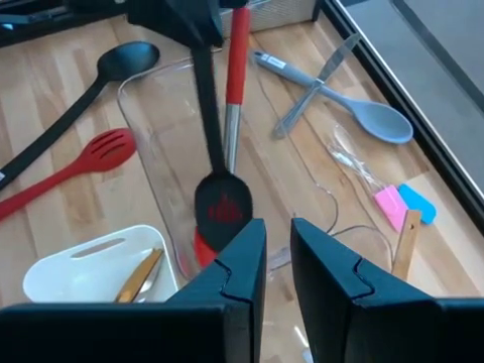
1. To center the gripper's aim on the red-handled utensil seen at (x=235, y=61), which vertical direction in the camera picture? Format: JSON
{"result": "up"}
2. I'm aiming for the red-handled utensil seen at (x=235, y=61): left or right from here? Format: JSON
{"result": "left"}
3. i need the depth for the red-handled utensil seen at (x=235, y=61)
Use m. Roughly is fine. Format: JSON
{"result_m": 0.35}
